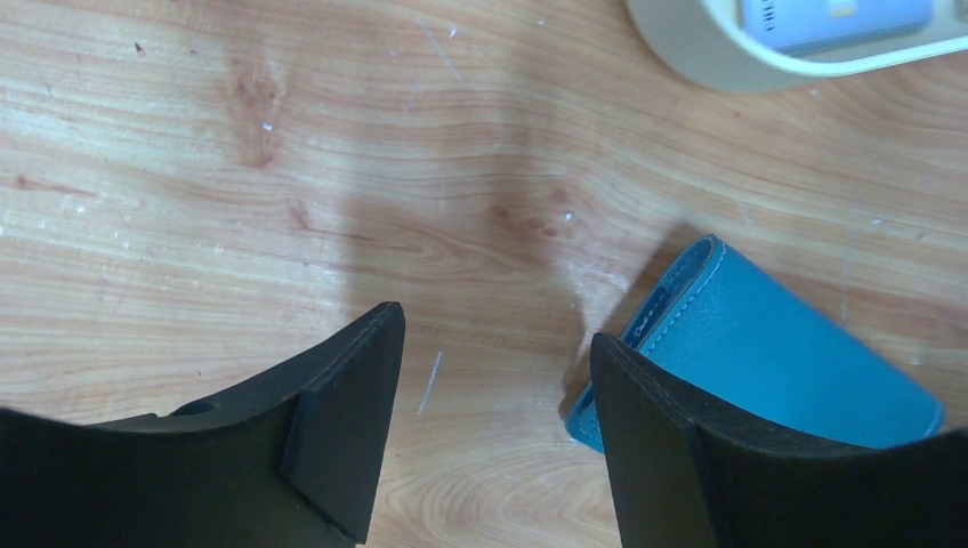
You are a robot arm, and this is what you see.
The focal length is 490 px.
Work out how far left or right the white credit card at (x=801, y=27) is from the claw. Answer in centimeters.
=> 9 centimeters to the right, approximately.
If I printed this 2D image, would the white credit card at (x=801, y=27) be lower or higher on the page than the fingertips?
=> In the 2D image, the white credit card at (x=801, y=27) appears higher than the fingertips.
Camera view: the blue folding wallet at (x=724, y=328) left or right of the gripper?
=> Pretty sure it's right.
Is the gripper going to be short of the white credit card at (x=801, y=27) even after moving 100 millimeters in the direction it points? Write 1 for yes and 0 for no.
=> 0
